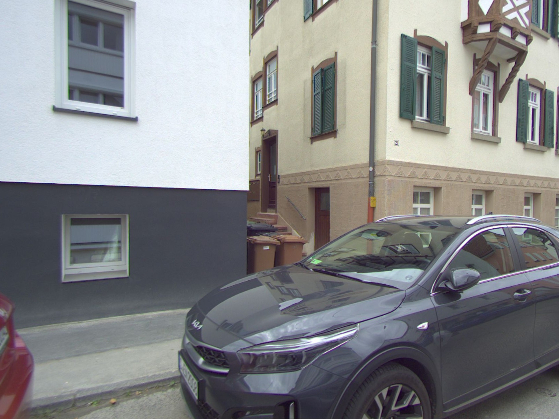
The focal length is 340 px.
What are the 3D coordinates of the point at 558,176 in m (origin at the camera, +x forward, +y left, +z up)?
(10.46, -8.88, 1.00)

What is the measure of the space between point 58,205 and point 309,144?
6368 millimetres

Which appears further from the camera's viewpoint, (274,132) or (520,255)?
(274,132)

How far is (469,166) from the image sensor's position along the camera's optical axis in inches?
324

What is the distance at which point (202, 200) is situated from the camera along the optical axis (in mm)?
5025

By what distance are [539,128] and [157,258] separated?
1110 centimetres

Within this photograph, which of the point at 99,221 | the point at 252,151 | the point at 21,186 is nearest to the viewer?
the point at 21,186

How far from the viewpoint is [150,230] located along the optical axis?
184 inches

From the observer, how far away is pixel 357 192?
7572mm

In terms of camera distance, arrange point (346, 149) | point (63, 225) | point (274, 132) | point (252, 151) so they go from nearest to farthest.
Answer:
point (63, 225) → point (346, 149) → point (274, 132) → point (252, 151)

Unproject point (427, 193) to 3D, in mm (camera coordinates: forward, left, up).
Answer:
(7849, -3460, 355)

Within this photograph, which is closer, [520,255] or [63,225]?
[520,255]

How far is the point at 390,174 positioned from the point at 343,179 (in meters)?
1.29

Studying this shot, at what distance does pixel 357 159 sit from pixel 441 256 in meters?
5.48

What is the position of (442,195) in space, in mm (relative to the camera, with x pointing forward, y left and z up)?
(7760, -3783, 320)

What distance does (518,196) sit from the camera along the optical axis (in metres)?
9.38

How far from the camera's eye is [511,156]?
358 inches

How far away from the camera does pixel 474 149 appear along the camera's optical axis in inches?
329

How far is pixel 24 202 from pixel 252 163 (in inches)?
357

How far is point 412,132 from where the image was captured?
23.7ft

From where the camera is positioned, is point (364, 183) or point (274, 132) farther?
point (274, 132)

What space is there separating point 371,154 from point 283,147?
13.3 feet

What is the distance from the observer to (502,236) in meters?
2.84
